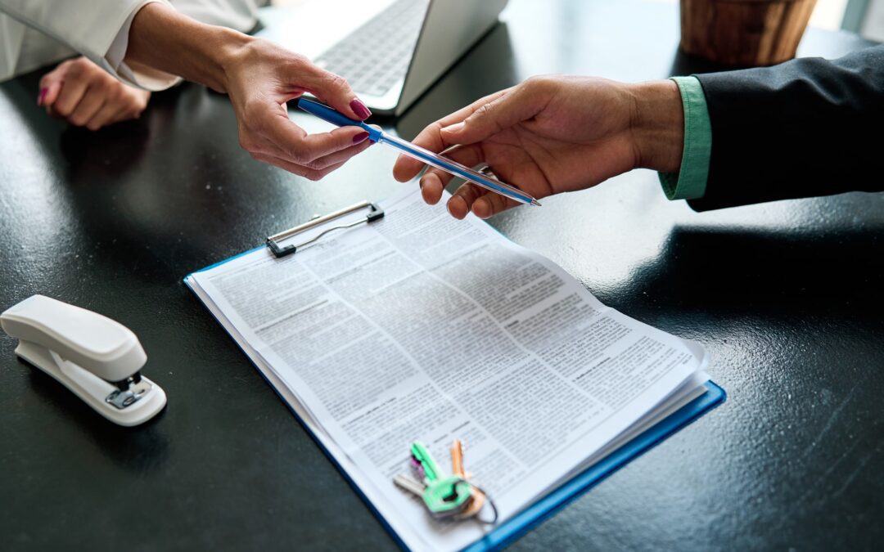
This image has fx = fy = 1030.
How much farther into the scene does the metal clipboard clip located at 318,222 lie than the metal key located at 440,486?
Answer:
approx. 0.184 meters
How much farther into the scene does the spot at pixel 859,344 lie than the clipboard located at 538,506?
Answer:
approx. 0.076 meters
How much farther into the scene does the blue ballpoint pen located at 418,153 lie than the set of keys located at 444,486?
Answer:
approx. 0.151 meters
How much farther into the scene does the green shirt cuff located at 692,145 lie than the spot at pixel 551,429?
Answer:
approx. 0.129 meters
